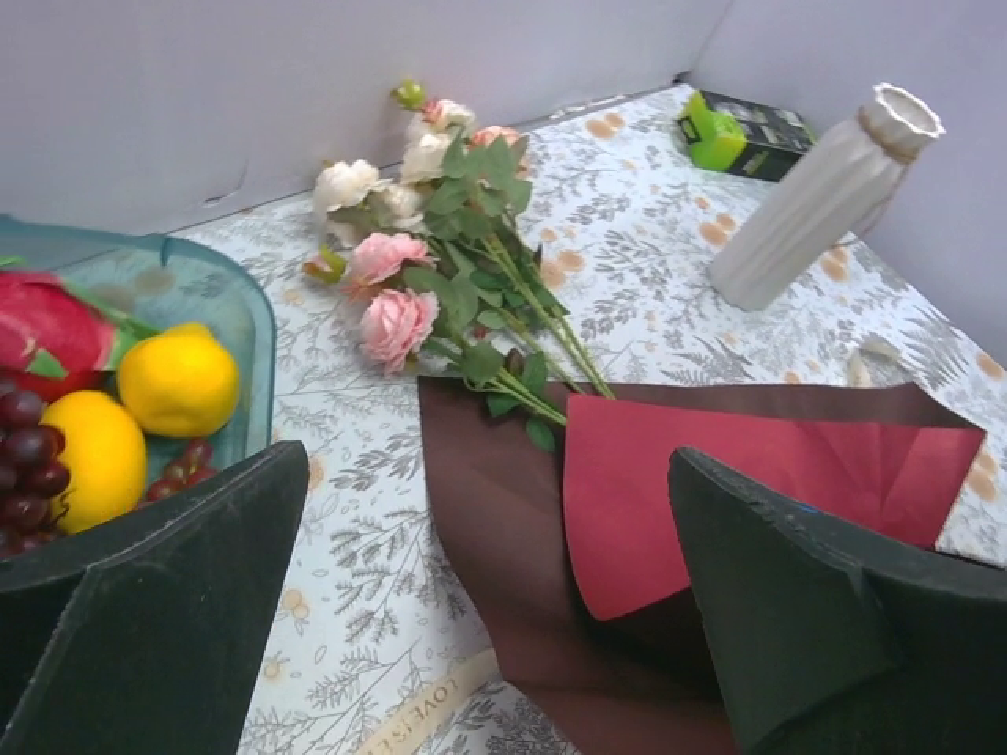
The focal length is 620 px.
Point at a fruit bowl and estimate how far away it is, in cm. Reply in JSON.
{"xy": [169, 282], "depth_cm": 42.1}
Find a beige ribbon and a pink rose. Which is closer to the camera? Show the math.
Beige ribbon: at (420, 714), depth ≈ 38.5 cm
Pink rose: at (397, 323), depth ≈ 47.0 cm
Comparison: 38.5 < 47.0
Answer: beige ribbon
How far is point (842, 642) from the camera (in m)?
0.076
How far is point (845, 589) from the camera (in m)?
0.075
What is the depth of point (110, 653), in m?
0.074
